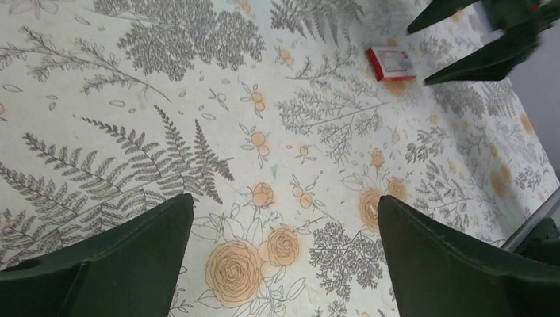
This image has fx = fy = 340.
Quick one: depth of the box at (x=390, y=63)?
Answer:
15.0in
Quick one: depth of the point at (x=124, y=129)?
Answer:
8.3in
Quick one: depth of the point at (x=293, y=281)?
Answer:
9.4in
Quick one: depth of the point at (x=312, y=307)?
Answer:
9.5in
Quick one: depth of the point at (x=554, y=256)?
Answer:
15.7in
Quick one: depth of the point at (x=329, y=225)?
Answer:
10.7in
